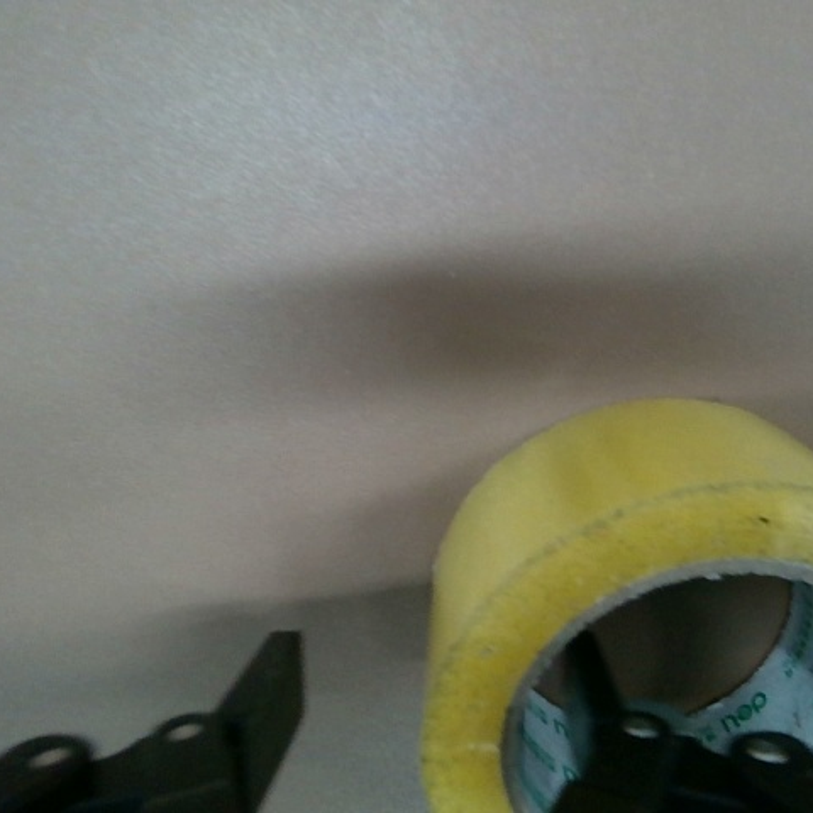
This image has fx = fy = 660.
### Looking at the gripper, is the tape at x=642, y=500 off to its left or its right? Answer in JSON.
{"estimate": "right"}

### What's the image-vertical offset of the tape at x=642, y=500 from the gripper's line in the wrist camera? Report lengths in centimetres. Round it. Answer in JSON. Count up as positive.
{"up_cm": 5}

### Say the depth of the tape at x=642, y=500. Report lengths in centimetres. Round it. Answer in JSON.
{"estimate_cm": 11}

